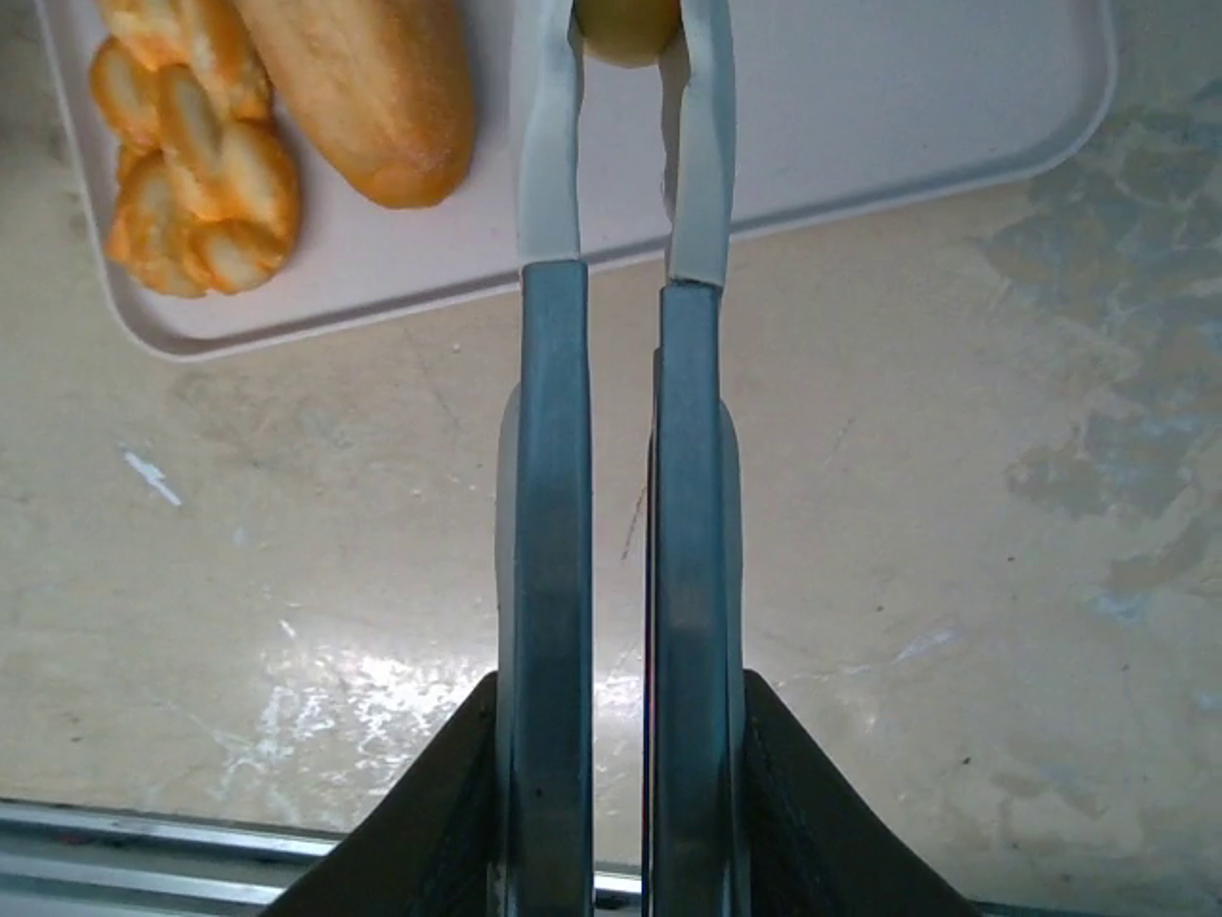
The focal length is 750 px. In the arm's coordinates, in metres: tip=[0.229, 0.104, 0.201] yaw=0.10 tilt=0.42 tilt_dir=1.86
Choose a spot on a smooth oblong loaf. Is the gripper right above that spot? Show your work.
Smooth oblong loaf: at (363, 86)
Going straight down, the gripper lands at: (669, 503)
Gap right in the picture ≈ -0.098 m
Gap up in the picture ≈ 0.145 m
Picture right, in the arm's axes = (cos(yaw), sin(yaw)) = (cos(0.10), sin(0.10)) = (0.995, 0.100)
Picture up, in the arm's axes = (-sin(yaw), cos(yaw)) = (-0.100, 0.995)
Move = gap right × picture right + gap up × picture up = -0.098 × (0.995, 0.100) + 0.145 × (-0.100, 0.995) = (-0.112, 0.134) m
New position = tip + move = (0.229, 0.104) + (-0.112, 0.134) = (0.117, 0.238) m
Length of the move = √((-0.112)² + 0.134²) = 0.175 m
Lined up (within 0.02 m)? 0.175 ≥ 0.02, so no
